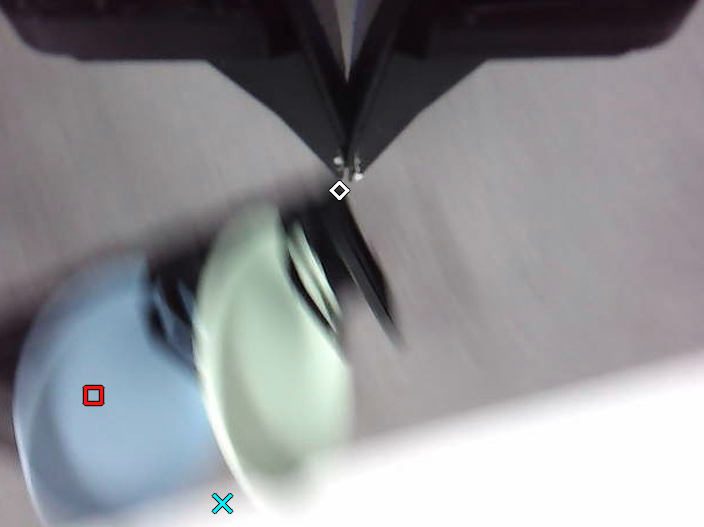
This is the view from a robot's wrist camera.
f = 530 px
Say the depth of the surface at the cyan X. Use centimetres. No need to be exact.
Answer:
82
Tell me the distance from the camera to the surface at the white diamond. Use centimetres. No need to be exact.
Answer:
42
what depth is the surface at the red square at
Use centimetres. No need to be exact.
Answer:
43
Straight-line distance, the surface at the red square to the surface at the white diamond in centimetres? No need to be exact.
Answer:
26
